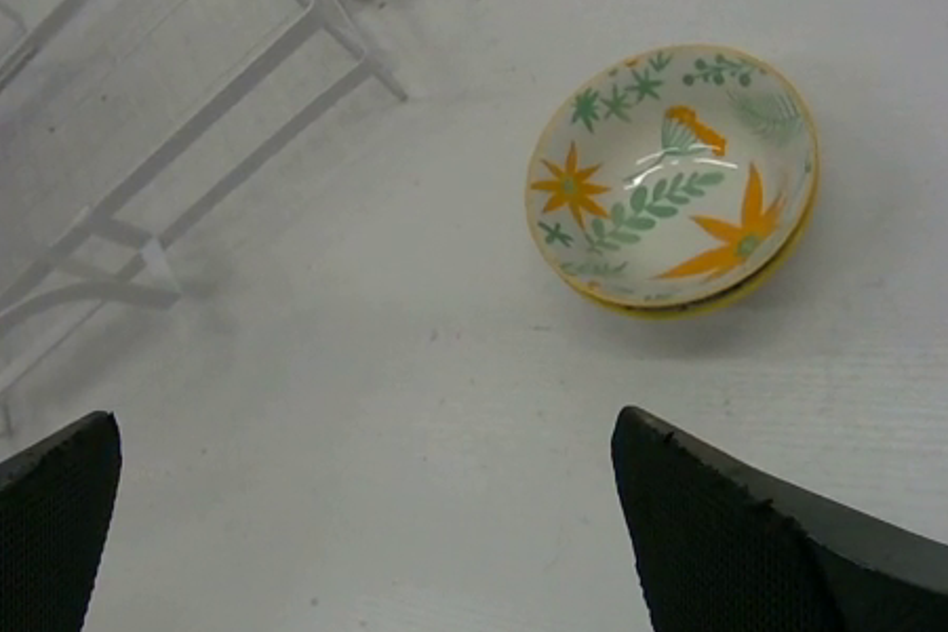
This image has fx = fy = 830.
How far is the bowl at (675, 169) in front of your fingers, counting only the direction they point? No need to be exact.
21 centimetres
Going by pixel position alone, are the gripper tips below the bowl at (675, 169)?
yes
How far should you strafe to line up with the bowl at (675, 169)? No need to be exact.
14 centimetres right
